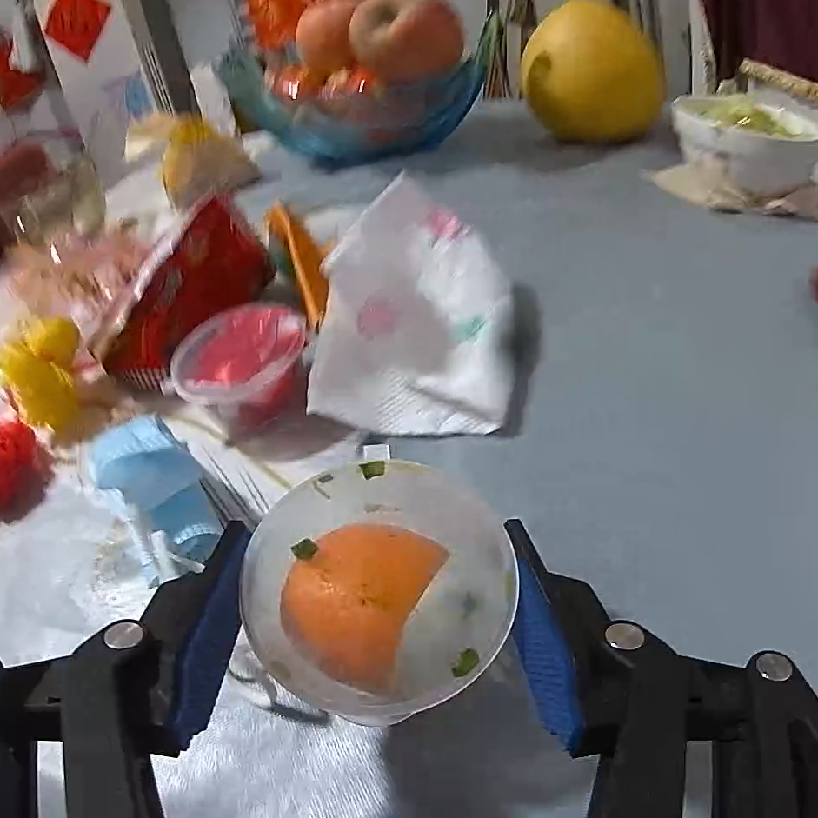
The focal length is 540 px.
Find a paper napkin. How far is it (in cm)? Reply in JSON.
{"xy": [419, 328], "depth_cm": 20.5}
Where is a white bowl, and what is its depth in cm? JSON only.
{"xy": [747, 141], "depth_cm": 24.4}
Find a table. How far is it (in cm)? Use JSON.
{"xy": [680, 415], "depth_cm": 17.6}
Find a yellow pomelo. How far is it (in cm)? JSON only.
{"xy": [590, 71], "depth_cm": 34.9}
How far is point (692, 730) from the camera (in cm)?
6.0
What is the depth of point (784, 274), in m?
0.225
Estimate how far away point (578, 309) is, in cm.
23.4
